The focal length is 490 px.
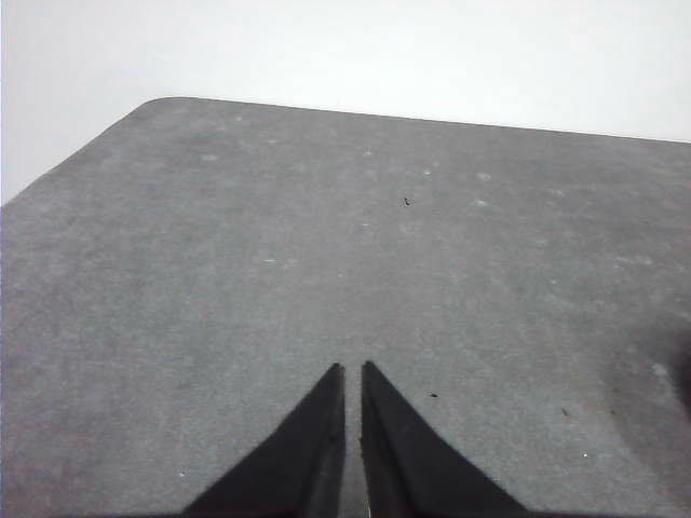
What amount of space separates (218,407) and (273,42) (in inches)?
21.40

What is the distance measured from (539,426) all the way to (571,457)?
2.1cm

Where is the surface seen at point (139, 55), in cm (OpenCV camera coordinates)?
(-28.8, -27.5, 66.4)

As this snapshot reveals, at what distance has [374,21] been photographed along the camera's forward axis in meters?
0.644

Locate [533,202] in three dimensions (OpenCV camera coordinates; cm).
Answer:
(18.6, -5.9, 50.6)

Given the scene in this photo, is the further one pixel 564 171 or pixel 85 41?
pixel 85 41

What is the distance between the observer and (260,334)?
1.013 ft

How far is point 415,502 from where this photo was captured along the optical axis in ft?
0.224

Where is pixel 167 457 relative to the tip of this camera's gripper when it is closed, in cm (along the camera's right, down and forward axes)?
(-8.9, 6.4, 11.1)

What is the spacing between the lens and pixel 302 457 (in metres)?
0.080

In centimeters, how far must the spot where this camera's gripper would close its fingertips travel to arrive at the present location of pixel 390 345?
18.9

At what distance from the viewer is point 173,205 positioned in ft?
1.433

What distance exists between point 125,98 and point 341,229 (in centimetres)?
45.4

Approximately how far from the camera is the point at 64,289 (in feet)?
1.082

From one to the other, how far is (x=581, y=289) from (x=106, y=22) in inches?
25.72

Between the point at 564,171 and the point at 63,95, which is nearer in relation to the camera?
the point at 564,171

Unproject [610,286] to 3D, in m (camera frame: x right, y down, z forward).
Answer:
(0.202, 0.021, 0.387)

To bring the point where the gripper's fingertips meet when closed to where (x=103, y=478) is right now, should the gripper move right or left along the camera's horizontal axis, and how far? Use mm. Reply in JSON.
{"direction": "left", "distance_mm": 114}

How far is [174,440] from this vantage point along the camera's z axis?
241 millimetres

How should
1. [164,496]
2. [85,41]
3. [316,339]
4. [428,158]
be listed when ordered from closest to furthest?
[164,496]
[316,339]
[428,158]
[85,41]

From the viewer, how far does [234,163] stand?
1.727 ft

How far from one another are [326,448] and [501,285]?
1.016ft

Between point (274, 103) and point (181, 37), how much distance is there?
0.143 m

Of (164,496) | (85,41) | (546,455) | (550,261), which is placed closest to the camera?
(164,496)

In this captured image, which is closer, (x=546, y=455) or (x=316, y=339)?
(x=546, y=455)

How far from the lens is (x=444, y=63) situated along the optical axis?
2.204 ft

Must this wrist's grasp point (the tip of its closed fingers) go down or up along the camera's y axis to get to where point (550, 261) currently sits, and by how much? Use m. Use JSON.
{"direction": "up", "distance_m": 0.028}
